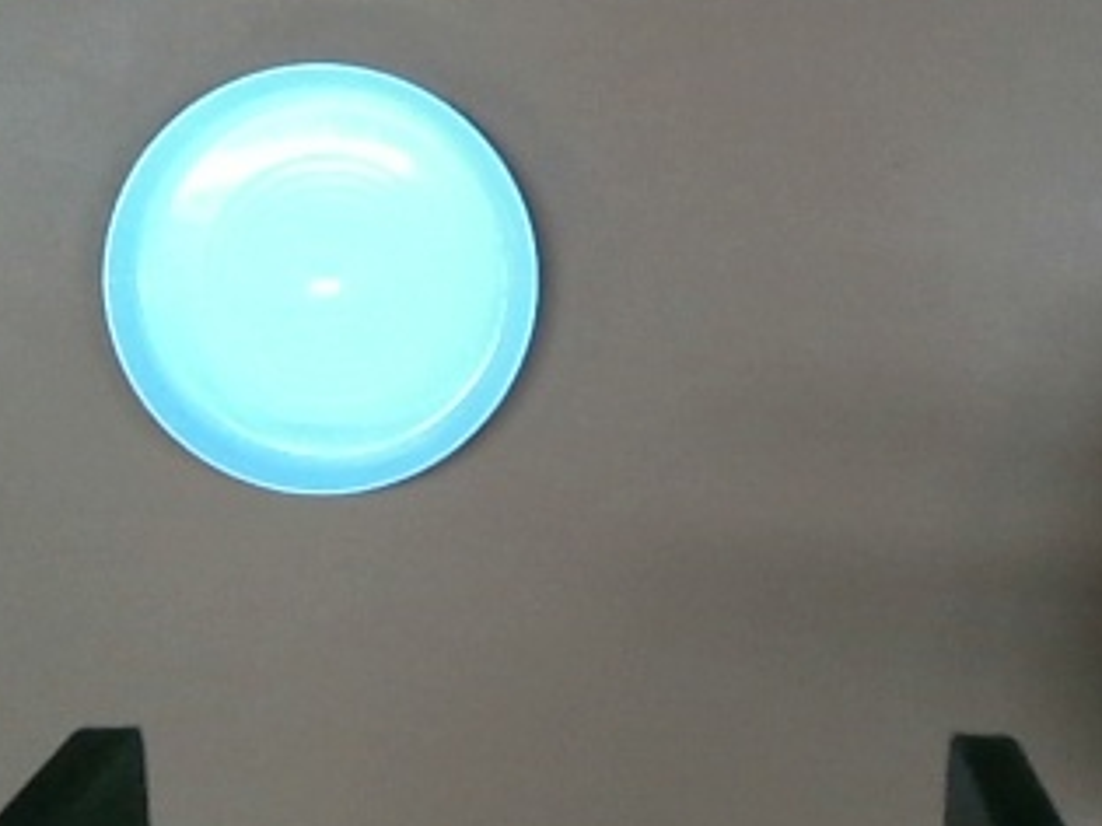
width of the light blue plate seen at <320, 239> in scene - 0.18 m
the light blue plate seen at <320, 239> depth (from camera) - 0.59 m
